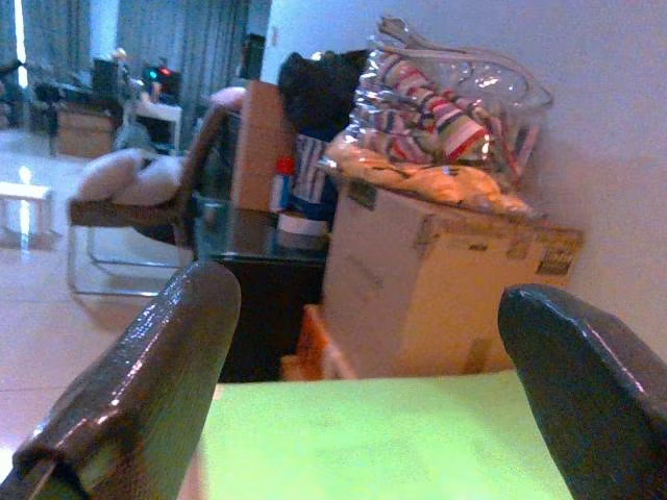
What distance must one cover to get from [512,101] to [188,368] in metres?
0.768

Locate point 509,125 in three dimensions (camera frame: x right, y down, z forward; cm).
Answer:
(29.8, -22.1, 74.3)

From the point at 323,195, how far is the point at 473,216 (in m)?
0.627

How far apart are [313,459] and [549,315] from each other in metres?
0.417

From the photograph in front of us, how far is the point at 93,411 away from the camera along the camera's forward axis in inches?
2.16

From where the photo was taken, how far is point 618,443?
0.211 ft

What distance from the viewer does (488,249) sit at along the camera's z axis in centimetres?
64.3

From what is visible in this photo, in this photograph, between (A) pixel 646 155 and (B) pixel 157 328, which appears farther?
(A) pixel 646 155

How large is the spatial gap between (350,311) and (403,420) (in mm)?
308

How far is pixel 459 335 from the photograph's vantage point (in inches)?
26.98

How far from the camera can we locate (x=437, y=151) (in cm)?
69.9

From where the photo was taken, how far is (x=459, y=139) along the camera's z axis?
67.0 cm

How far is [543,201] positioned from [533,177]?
0.055 meters

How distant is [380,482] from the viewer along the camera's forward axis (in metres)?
0.428

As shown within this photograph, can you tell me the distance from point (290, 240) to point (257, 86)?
0.469 m

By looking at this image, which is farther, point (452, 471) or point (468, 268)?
point (468, 268)

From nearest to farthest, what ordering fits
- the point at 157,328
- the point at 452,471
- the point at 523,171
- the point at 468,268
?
the point at 157,328 → the point at 452,471 → the point at 468,268 → the point at 523,171

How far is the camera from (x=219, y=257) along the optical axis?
0.920 m

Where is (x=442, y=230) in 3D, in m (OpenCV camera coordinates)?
(0.145, -0.029, 0.602)

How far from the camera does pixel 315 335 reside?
3.078 ft

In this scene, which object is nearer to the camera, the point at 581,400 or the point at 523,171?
the point at 581,400

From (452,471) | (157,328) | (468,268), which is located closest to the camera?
(157,328)

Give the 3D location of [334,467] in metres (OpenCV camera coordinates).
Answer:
(-0.006, 0.223, 0.435)
